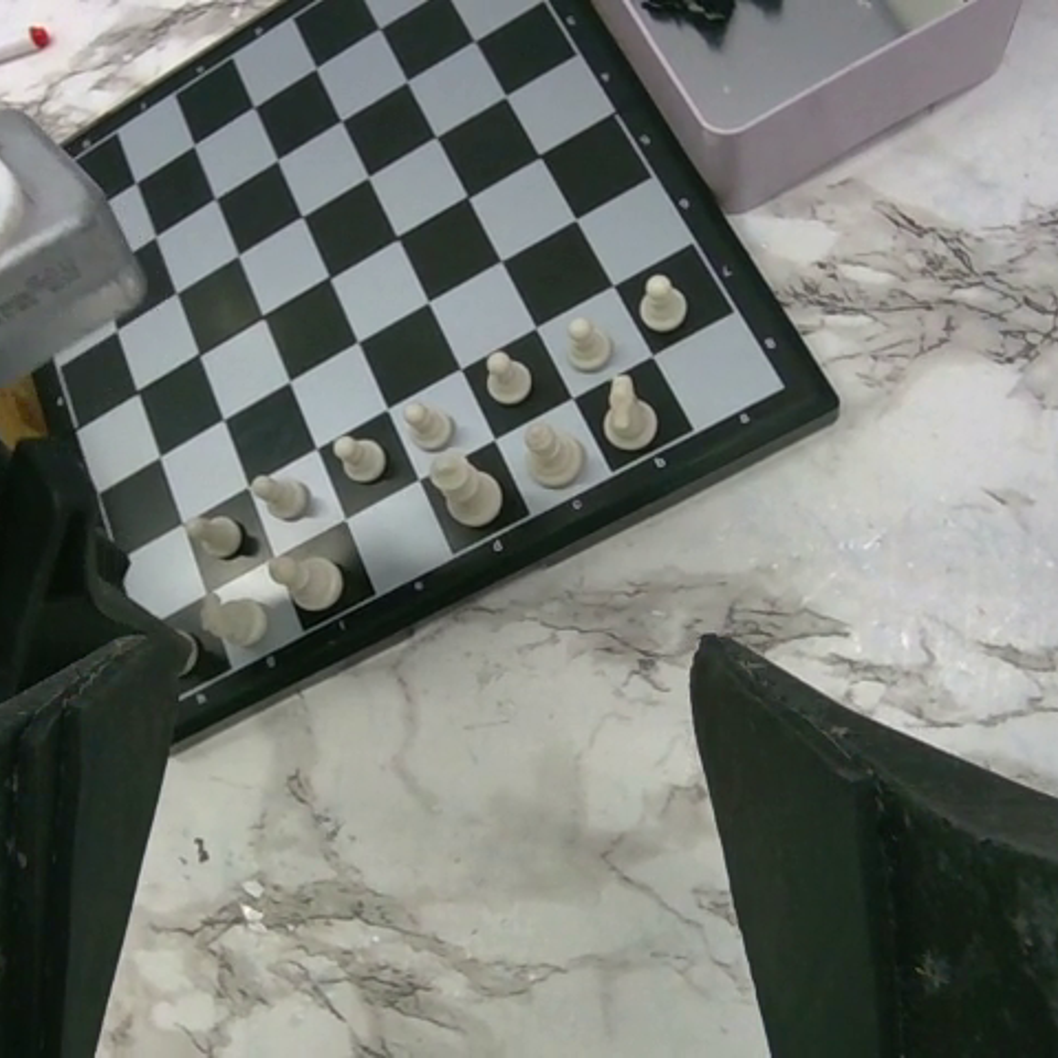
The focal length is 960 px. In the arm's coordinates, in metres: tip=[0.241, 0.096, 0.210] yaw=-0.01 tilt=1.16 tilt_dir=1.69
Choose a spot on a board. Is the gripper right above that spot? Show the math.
Board: at (400, 181)
Spot straight below the gripper: (615, 734)
Error right in the image ~ -0.071 m
Error up in the image ~ 0.217 m
Image right, in the arm's axes = (cos(yaw), sin(yaw)) = (cos(-0.01), sin(-0.01)) = (1.000, -0.010)
Image up, in the arm's axes = (-sin(yaw), cos(yaw)) = (0.010, 1.000)
Move = error right * image right + error up * image up = -0.071 * (1.000, -0.010) + 0.217 * (0.010, 1.000) = (-0.069, 0.218) m
Target = tip + move = (0.241, 0.096) + (-0.069, 0.218) = (0.172, 0.314) m
Length of the move = sqrt((-0.069)**2 + 0.218**2) = 0.229 m
Lined up (within 0.02 m)? 0.229 >= 0.02, so no
